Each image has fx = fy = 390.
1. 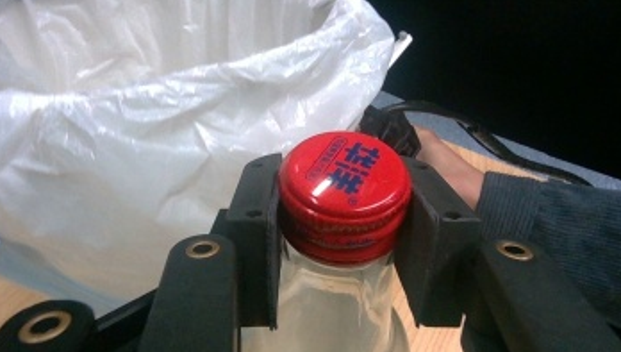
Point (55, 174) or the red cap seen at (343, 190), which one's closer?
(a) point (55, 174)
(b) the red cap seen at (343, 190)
b
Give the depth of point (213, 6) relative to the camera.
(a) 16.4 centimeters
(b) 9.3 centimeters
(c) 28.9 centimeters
c
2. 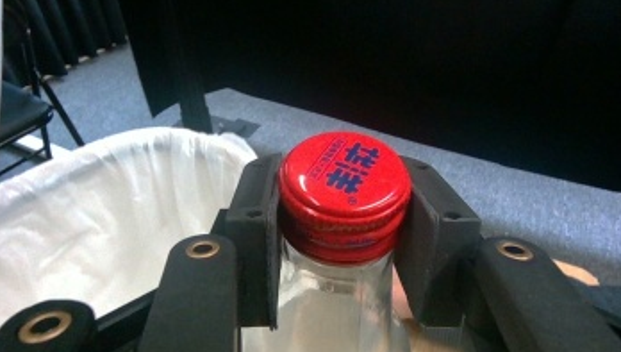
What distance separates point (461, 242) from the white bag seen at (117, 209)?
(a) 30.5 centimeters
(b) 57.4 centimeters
a
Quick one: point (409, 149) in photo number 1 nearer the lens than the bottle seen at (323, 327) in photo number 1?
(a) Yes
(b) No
b
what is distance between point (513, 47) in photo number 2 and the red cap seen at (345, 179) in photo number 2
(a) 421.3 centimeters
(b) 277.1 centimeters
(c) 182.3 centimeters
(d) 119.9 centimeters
d
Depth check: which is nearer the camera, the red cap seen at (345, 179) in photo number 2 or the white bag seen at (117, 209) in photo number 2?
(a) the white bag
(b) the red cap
b
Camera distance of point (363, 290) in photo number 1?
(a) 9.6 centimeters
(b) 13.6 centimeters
a
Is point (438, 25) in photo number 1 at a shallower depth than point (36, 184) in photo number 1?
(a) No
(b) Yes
a
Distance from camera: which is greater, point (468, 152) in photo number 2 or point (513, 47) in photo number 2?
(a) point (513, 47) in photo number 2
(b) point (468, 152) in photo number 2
b
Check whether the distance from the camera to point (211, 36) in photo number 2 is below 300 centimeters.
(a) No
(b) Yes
b
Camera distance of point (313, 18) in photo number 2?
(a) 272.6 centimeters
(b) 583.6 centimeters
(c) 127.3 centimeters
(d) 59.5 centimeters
c
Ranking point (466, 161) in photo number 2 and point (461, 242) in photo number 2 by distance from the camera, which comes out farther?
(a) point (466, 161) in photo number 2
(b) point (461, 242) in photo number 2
a
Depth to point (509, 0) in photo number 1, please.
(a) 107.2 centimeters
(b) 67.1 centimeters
a
